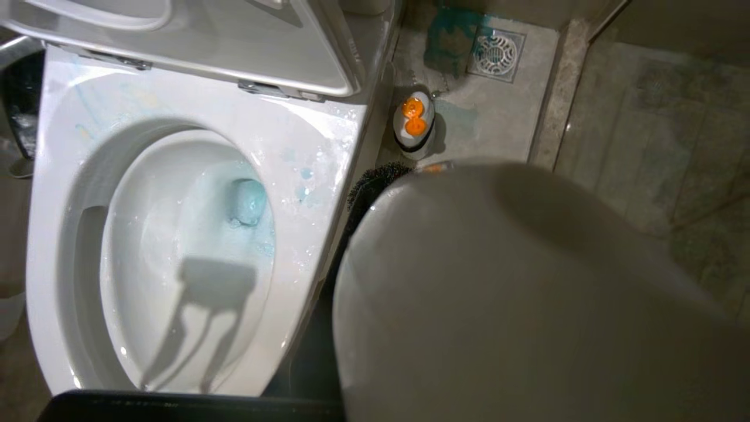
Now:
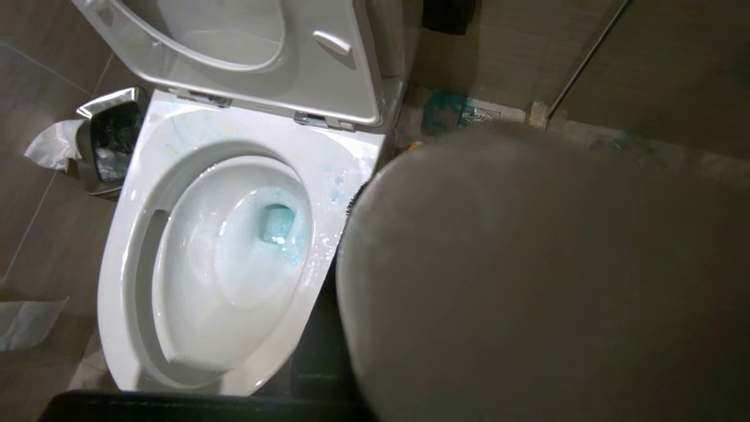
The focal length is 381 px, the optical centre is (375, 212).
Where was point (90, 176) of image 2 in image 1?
[11, 153]
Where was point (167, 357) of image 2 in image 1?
[130, 377]
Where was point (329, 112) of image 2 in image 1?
[281, 80]
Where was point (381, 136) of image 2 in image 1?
[360, 107]
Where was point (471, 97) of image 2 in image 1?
[489, 13]
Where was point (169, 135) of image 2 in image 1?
[78, 112]
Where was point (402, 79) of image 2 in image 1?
[388, 18]
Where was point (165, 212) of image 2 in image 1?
[101, 207]
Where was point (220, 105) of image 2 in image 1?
[138, 67]
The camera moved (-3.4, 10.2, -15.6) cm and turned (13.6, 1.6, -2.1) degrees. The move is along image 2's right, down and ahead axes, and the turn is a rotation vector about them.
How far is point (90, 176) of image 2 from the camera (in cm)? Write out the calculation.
Same point in image 1: (11, 153)
Lens distortion: small
Corrected for the turn = (11, 153) rotated by (-13.6, -1.6, 2.1) degrees = (-4, 230)
Disparity in x = -4 - 90 = -94 px
Pixels from centre = -4 - 375 = -379 px
Depth = (focal length * move right - pixels from centre * move ahead) / disparity = (381 * (-3.4) - (-379) * (-15.6)) / (-94) = (-1295.4 - 5912.4) / (-94) = -7207.8 / (-94) = 76.7 cm
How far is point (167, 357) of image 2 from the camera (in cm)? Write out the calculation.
Same point in image 1: (130, 377)
Lens distortion: small
Corrected for the turn = (130, 377) rotated by (-13.6, -1.6, 2.1) degrees = (68, 493)
Disparity in y = 493 - 357 = 136 px
Pixels from centre = 493 - 212 = 281 px
Depth = (focal length * move down - pixels from centre * move ahead) / disparity = (381 * 10.2 - 281 * (-15.6)) / 136 = (3886.2 - (-4383.6)) / 136 = 8269.8 / 136 = 60.8 cm
